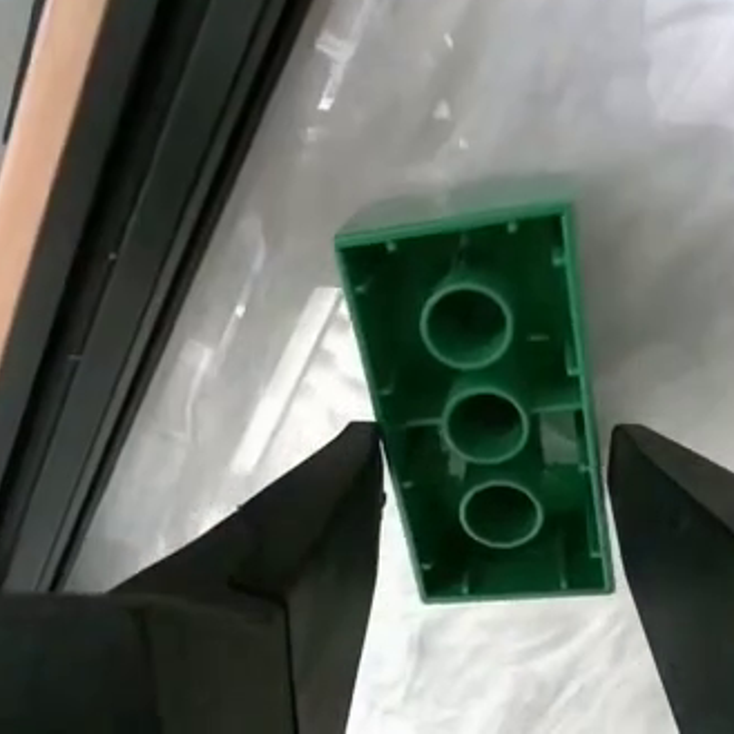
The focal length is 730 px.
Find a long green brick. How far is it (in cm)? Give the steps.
Location: (478, 387)
Opposite edges: (378, 420), (590, 393)
Apparent size = √((590 − 378)² + (420 − 393)²) = 214 px
Actual size ≈ 3.2 cm
Distance from the camera = focal length × actual size / apparent size = 730 × 3.2 / 214 = 10.9 cm
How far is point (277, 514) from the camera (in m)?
0.08
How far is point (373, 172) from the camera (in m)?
0.12
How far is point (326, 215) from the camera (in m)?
0.12
